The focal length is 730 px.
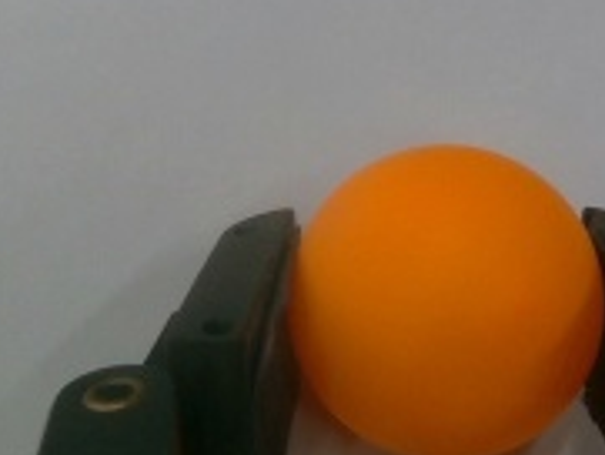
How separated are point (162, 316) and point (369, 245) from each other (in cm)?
4.5

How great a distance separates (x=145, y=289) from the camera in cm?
11.4

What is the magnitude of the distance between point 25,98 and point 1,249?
0.101 ft

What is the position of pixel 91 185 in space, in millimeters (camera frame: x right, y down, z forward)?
(-34, -7, 123)

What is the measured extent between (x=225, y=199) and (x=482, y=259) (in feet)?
0.195

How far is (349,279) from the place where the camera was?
7.8cm

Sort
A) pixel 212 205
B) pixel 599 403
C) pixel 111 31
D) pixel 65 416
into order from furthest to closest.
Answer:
pixel 111 31
pixel 212 205
pixel 599 403
pixel 65 416

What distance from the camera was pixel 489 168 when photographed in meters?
0.081

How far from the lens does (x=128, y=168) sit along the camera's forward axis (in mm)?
126

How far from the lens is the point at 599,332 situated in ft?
0.264

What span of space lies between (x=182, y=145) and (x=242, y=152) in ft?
0.034

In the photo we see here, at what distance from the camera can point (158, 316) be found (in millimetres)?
111

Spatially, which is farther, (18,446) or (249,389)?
(18,446)

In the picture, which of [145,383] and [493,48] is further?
[493,48]

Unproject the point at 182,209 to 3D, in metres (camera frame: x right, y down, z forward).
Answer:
(-0.019, -0.003, 0.122)

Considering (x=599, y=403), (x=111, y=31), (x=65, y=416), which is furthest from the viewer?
(x=111, y=31)

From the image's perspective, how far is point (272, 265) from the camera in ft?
0.281

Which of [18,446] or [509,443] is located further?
[18,446]

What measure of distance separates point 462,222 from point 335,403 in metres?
0.025

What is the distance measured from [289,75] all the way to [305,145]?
1.7cm

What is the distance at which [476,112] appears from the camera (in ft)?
0.446

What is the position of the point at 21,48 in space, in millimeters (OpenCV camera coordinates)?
(-52, -33, 139)

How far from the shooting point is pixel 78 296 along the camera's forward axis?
112 mm
